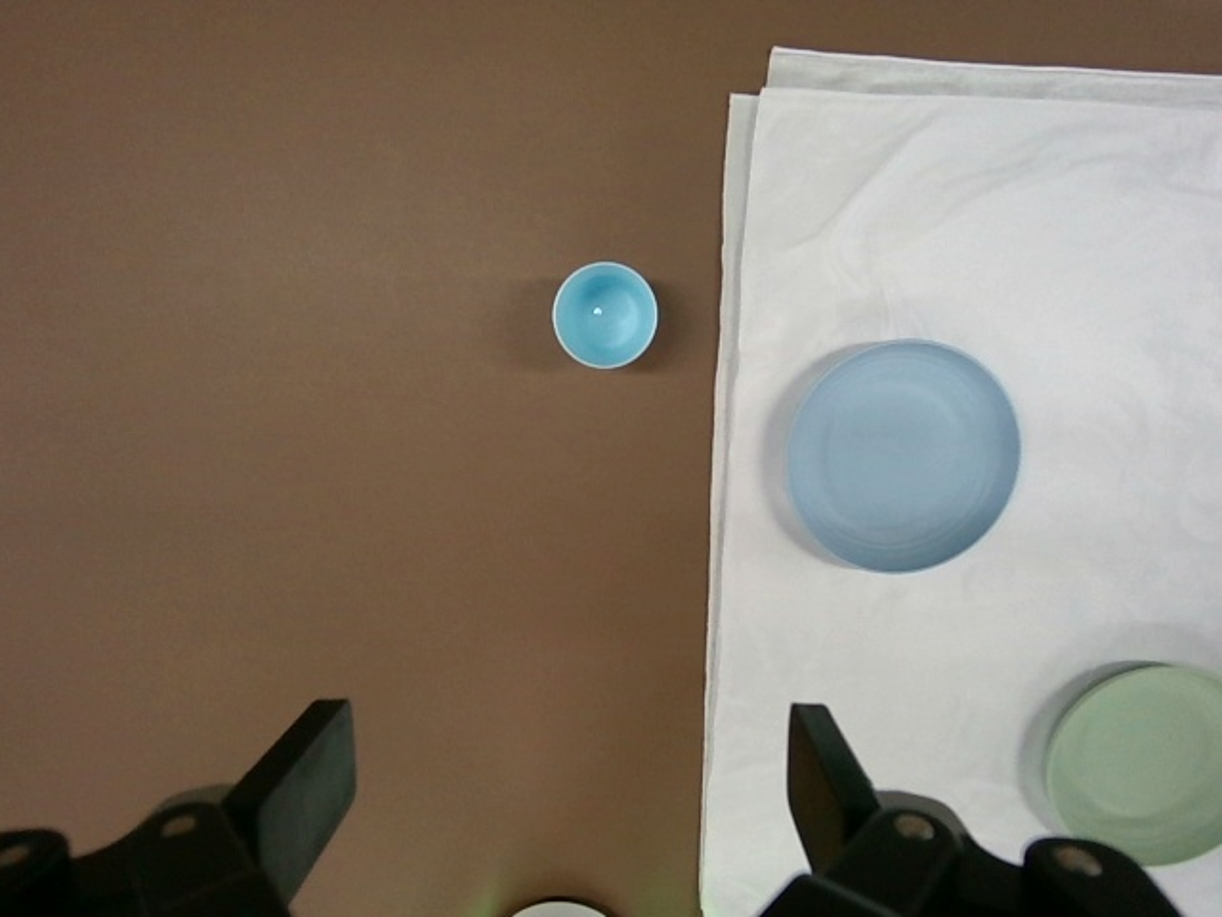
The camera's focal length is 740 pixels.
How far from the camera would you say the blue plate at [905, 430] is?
62.9 cm.
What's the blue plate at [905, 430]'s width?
20.0 cm.
